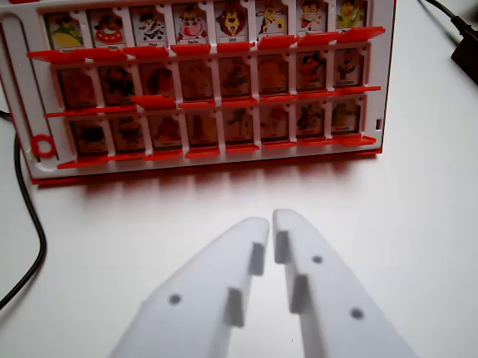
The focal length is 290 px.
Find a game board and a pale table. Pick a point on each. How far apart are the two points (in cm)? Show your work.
Game board: pixel (10, 100), depth ≈ 22.4 cm
Pale table: pixel (437, 216), depth ≈ 24.2 cm
Difference across the image ≈ 35.7 cm
Depth difference = 24.2 - 22.4 = 1.8 cm
Straight-line distance = sqrt(difference across the image^2 + depth difference^2) = sqrt(35.7^2 + 1.8^2) = 35.7 cm
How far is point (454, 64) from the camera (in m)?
0.323
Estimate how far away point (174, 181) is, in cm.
25.8
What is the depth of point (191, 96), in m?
0.239
